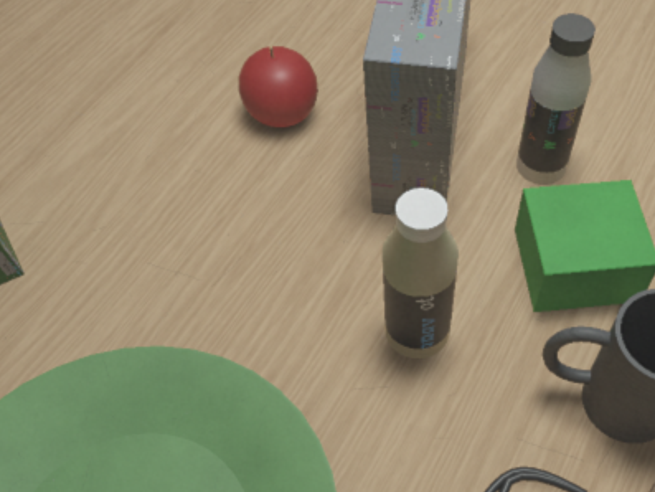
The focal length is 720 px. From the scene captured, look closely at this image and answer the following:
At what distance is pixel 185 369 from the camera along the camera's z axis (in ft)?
1.682

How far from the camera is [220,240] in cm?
60.2

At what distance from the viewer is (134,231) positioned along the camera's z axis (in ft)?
2.014

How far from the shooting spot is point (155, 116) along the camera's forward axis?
690 mm

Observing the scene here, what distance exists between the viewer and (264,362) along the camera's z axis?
53.2cm

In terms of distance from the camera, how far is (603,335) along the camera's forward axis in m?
0.427

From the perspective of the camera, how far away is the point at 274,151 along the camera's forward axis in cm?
65.5

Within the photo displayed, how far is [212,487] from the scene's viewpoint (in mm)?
476
